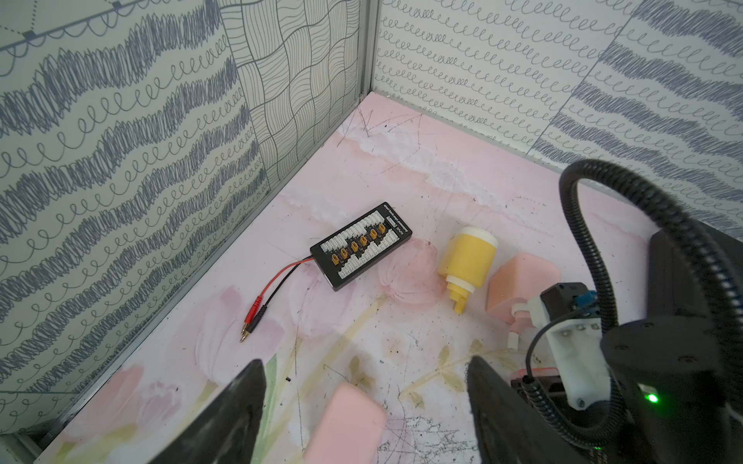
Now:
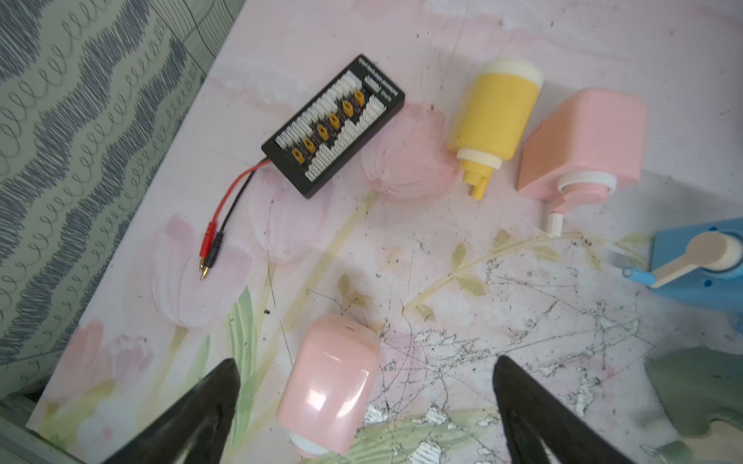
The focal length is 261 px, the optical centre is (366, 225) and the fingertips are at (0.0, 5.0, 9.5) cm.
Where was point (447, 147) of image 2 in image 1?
[439, 272]
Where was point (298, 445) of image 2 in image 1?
out of view
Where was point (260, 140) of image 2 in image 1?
[309, 243]
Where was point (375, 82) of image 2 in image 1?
[393, 220]
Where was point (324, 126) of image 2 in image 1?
[356, 242]
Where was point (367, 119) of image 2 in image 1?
[385, 243]
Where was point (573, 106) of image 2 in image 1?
[516, 262]
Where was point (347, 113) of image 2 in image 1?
[372, 237]
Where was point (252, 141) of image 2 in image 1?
[300, 242]
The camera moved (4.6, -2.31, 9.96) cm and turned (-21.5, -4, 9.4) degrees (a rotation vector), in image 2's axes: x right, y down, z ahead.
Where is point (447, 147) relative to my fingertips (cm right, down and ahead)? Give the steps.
In image 1: (439, 272)
Lens distortion: small, but non-square pixels can throw off triangulation
Depth by eye ≈ 26.7 cm
Right of the camera ≈ 8.3 cm
Down from the camera ≈ -7.4 cm
From the fingertips = (right, down, depth) - fingertips = (8.3, -7.4, 26.7) - (0.0, 5.0, 9.5) = (8.3, -12.4, 17.2) cm
Between the fingers? no
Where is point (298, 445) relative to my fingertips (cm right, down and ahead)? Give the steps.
In image 1: out of view, so can't triangulate
Depth by eye ≈ 16.4 cm
Right of the camera ≈ -4.3 cm
Down from the camera ≈ 13.0 cm
From the fingertips = (right, down, depth) - fingertips = (-4.3, 13.0, 16.4) - (0.0, 5.0, 9.5) = (-4.3, 8.0, 6.9) cm
Between the fingers? no
